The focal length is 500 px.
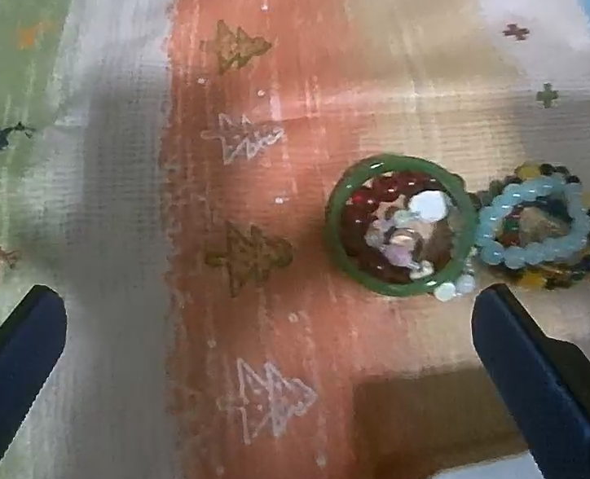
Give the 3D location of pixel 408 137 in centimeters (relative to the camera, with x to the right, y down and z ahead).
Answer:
(6.3, -5.5, 26.9)

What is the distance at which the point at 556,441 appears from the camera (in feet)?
0.25

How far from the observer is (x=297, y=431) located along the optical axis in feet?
0.69

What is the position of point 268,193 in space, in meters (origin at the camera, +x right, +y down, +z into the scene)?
(-0.013, -0.023, 0.251)

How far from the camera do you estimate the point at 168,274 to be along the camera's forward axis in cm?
23.2

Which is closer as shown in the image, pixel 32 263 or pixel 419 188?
pixel 32 263

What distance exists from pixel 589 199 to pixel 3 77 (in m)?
0.37

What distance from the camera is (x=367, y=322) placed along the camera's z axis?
9.19 inches

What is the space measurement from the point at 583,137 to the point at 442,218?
0.12 m

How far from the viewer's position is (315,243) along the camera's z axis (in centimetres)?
24.5

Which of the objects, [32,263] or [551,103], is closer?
[32,263]

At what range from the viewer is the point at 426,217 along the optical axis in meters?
0.25

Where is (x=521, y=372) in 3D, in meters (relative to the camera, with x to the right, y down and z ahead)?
(0.045, 0.028, 0.092)

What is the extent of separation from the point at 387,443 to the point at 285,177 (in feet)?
0.46

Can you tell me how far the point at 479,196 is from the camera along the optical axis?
10.28 inches

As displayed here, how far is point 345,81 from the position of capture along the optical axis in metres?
0.28

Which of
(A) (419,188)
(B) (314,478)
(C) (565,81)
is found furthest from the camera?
(C) (565,81)

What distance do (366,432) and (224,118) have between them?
176 millimetres

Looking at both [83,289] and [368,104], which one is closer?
[83,289]

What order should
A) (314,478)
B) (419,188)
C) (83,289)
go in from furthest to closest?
1. (419,188)
2. (83,289)
3. (314,478)

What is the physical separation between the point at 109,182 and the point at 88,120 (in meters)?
0.04

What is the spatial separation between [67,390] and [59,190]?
0.10m

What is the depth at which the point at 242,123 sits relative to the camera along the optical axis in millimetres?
263
